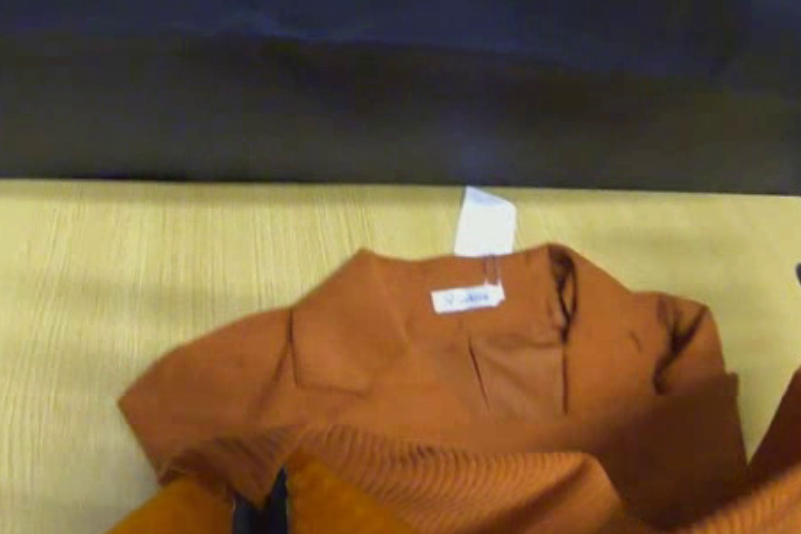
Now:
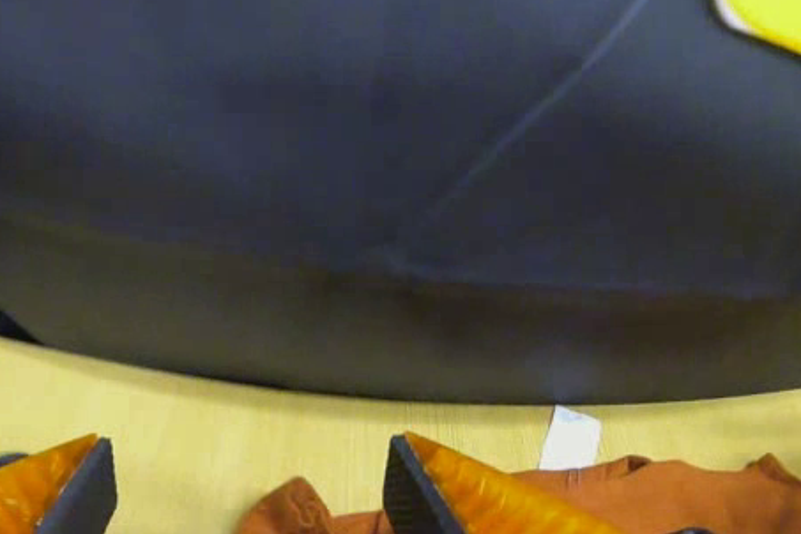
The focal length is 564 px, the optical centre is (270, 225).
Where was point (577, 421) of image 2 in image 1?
[490, 204]
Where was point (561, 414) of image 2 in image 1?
[472, 196]
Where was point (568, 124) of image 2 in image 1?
out of view
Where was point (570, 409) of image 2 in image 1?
[481, 190]
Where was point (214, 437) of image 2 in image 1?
[120, 242]
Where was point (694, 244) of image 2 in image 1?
[589, 17]
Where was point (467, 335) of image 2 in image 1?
[356, 108]
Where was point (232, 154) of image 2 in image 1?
out of view
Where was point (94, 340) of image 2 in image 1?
out of view
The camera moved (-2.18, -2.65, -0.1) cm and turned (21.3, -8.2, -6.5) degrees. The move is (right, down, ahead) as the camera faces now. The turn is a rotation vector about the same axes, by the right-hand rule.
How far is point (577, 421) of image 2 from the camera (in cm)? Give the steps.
Match in image 1: (490, 204)
Lens distortion: too large to triangulate
Estimated depth ≈ 39.6 cm
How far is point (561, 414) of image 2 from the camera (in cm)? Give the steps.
Match in image 1: (472, 196)
Lens distortion: too large to triangulate
Estimated depth ≈ 40.0 cm
